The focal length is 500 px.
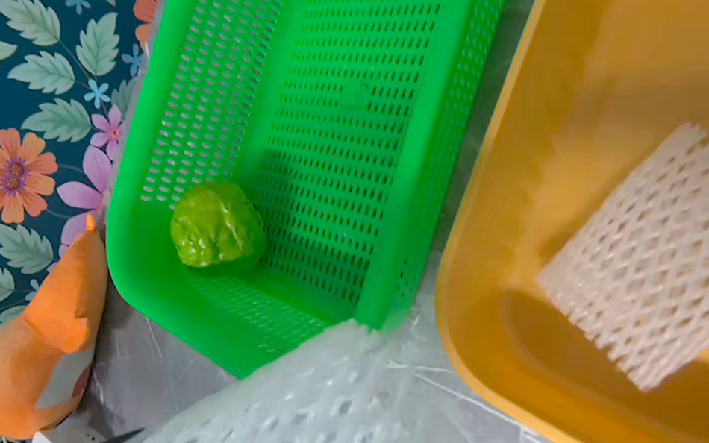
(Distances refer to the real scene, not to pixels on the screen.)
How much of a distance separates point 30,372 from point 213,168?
0.272m

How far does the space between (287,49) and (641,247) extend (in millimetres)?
327

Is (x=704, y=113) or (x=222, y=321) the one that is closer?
(x=704, y=113)

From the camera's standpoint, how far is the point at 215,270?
382 mm

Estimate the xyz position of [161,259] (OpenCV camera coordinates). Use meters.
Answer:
(-0.153, 0.028, 0.388)

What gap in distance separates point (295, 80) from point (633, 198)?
0.287 metres

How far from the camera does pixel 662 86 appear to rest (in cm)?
27.8

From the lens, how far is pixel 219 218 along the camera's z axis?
36.8 cm

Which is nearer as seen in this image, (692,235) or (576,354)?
(692,235)

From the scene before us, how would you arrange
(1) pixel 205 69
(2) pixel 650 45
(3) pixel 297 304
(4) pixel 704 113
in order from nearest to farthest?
(4) pixel 704 113, (2) pixel 650 45, (3) pixel 297 304, (1) pixel 205 69

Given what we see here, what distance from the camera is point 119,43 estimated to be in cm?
66.3

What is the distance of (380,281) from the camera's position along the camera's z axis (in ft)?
0.784

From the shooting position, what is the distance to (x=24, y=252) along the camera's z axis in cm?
61.2

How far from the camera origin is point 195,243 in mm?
363

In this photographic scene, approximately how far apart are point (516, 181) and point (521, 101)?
3.9 centimetres

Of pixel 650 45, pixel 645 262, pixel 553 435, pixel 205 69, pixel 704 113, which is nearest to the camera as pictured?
pixel 553 435

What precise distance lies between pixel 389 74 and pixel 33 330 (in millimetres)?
420

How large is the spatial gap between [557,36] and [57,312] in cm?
49.3

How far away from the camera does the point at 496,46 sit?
34.2 centimetres

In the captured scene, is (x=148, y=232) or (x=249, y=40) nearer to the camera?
(x=148, y=232)

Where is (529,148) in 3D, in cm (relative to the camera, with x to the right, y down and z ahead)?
(9.3, -3.6, 27.9)

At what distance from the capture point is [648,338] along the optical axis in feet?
0.737

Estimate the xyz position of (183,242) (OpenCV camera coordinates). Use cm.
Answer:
(-12.8, 1.5, 36.7)
